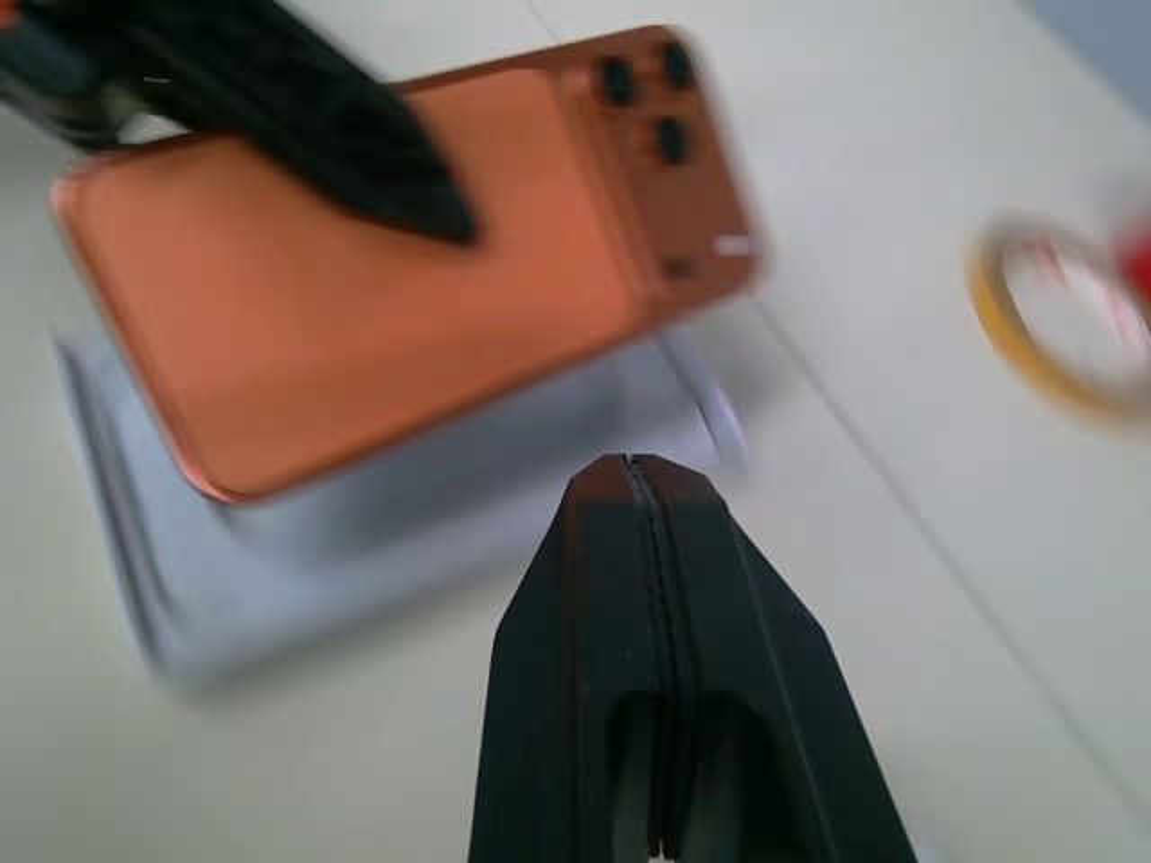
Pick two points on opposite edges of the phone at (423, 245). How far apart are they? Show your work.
Actual size ≈ 15.7 cm
Edge pixels: (122, 347), (721, 146)
Size in the image = √((721 - 122)² + (347 - 146)²) = 632 px
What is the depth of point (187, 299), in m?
0.149
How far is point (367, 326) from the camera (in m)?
0.161
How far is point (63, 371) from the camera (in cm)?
21.4
